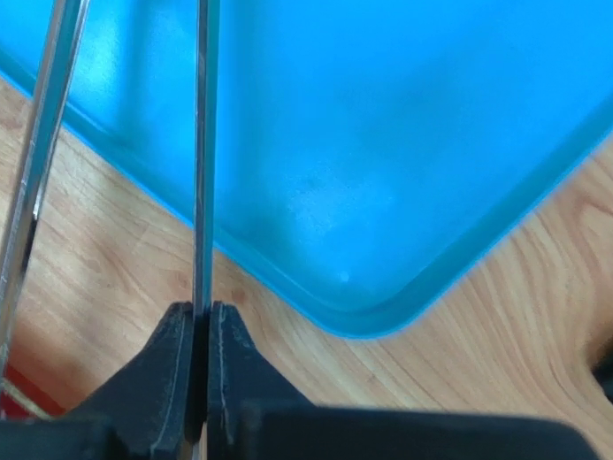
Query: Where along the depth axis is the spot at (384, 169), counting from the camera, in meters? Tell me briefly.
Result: 0.178m, roughly.
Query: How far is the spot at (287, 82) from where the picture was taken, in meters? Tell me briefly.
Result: 0.168m.
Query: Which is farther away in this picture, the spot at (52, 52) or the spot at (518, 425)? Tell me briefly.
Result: The spot at (52, 52) is deeper.
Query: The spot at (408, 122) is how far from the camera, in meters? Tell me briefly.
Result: 0.176m or so.
